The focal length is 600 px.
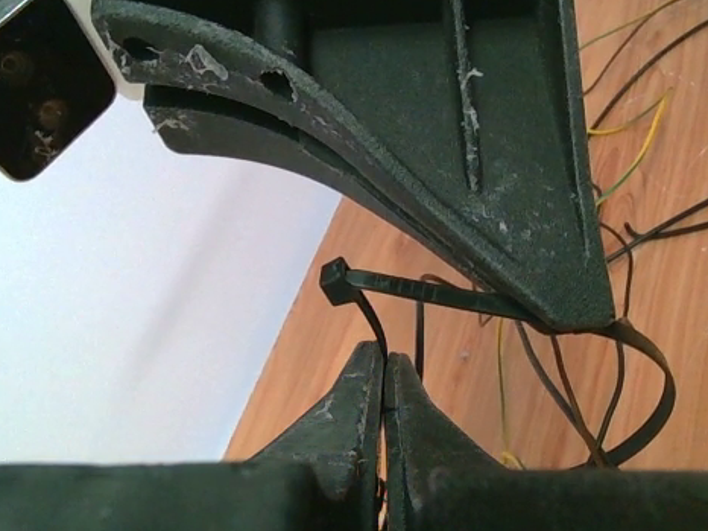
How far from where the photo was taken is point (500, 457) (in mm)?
268

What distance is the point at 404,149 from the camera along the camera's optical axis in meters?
0.125

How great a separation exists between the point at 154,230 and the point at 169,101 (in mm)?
399

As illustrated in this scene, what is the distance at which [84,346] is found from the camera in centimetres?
48.3

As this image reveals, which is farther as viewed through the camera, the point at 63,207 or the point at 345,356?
the point at 63,207

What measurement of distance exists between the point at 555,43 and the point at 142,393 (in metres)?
0.462

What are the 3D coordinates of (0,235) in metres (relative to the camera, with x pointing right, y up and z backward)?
(-0.269, 0.023, -0.464)

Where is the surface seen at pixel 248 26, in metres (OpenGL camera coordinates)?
(-0.023, 0.053, -0.134)

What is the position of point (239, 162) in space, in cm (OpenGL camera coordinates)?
(-10.9, 9.8, -57.8)

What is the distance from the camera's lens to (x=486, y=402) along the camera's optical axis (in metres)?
0.293

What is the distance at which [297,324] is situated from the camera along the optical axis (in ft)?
1.733

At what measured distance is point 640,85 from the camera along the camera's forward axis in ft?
1.075

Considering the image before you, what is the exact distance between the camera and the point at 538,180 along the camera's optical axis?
0.121 meters

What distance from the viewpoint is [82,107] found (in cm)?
17.5

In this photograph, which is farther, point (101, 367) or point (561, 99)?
point (101, 367)

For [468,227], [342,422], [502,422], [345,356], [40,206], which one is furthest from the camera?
[40,206]

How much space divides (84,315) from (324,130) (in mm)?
422

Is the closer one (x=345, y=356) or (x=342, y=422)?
(x=342, y=422)

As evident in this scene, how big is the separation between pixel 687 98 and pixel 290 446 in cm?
29.7

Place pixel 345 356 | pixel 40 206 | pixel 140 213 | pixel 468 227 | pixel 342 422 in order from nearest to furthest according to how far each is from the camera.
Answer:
1. pixel 342 422
2. pixel 468 227
3. pixel 345 356
4. pixel 40 206
5. pixel 140 213

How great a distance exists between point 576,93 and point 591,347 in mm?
168

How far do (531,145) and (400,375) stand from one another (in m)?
0.055

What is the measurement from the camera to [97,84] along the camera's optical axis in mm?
176
